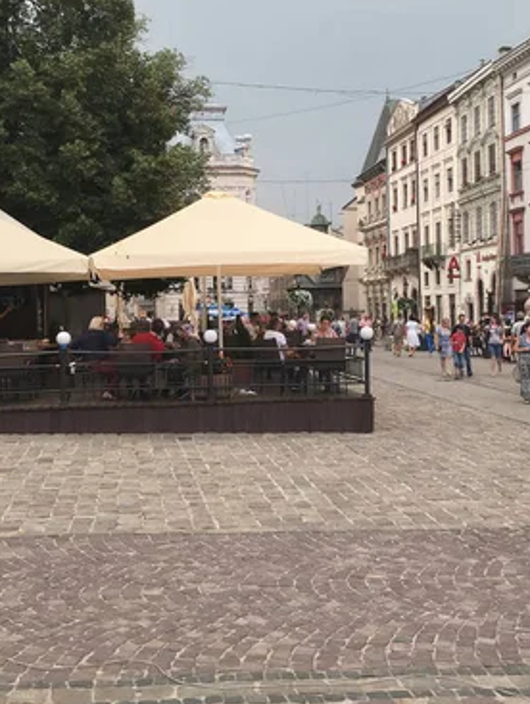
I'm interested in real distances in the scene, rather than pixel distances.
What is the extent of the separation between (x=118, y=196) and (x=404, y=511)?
47.8 ft

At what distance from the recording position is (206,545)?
24.2 feet

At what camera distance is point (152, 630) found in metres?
5.53

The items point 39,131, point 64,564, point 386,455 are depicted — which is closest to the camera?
point 64,564

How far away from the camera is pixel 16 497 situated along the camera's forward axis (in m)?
9.04

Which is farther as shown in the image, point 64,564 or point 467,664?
point 64,564

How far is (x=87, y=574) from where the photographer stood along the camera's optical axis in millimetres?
6639

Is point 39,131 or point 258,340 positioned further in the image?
point 39,131

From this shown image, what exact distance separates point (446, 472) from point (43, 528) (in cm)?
422

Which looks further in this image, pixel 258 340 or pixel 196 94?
pixel 196 94

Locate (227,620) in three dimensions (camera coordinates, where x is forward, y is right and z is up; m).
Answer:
(5.69, -0.20, -1.42)

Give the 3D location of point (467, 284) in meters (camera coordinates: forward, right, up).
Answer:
(58.13, 11.26, 3.73)

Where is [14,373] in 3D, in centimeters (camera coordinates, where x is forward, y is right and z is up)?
(1327, -312, -26)

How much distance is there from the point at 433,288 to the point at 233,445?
180 ft

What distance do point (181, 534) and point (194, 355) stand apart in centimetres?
561

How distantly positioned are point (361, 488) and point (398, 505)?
797 mm

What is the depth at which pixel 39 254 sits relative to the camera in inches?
539

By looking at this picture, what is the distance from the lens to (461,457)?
1144cm

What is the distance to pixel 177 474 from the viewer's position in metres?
10.2

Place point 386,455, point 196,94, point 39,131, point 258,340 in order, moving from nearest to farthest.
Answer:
1. point 386,455
2. point 258,340
3. point 39,131
4. point 196,94

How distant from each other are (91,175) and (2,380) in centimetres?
912

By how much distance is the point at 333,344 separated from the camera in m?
13.6

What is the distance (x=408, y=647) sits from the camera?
17.2 ft
